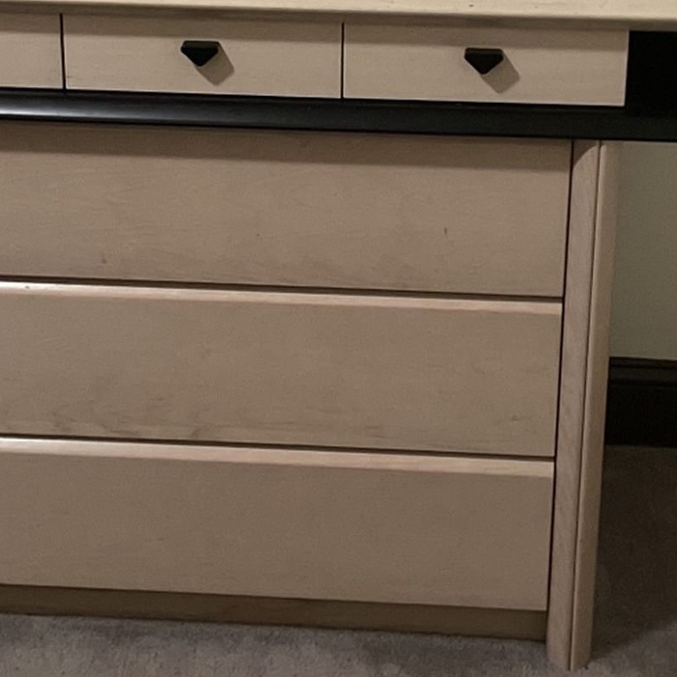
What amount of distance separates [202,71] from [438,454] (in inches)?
20.1

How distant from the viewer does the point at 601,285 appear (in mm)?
1785

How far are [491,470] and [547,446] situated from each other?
66 millimetres

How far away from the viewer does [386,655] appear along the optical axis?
2029 mm

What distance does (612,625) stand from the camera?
6.85 ft

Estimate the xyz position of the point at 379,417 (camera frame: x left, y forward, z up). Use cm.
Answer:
(-4, 189, -8)

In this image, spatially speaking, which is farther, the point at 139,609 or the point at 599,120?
the point at 139,609

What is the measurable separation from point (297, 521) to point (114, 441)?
0.72 ft

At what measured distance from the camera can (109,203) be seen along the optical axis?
1794mm

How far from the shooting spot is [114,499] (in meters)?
1.95

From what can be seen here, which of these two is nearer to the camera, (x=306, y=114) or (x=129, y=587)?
(x=306, y=114)

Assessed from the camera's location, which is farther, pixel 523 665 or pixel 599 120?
pixel 523 665

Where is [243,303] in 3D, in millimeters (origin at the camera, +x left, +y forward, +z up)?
(100, 1833, 37)

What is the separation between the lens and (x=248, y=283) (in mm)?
1834

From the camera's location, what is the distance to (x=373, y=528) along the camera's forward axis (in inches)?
76.8

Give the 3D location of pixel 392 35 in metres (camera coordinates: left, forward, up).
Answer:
(-0.05, 1.66, 0.29)

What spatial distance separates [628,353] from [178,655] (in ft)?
2.54

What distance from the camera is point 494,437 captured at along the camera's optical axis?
1894mm

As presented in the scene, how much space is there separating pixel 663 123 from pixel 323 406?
18.9 inches

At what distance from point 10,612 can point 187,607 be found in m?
0.21

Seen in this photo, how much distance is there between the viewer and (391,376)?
6.12 feet
